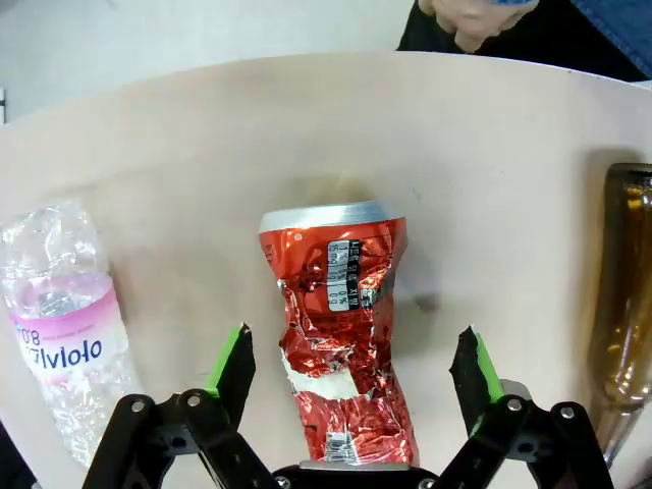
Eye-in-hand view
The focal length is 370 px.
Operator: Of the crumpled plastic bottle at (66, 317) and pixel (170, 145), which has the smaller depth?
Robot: crumpled plastic bottle at (66, 317)
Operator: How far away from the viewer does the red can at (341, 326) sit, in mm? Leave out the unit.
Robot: 120
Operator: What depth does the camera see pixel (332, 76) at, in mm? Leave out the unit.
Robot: 137
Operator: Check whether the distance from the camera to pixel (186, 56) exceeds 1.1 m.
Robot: no
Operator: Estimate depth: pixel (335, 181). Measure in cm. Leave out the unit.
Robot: 14.8
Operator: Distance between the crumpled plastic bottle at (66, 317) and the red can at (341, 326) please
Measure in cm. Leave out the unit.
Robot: 10.5
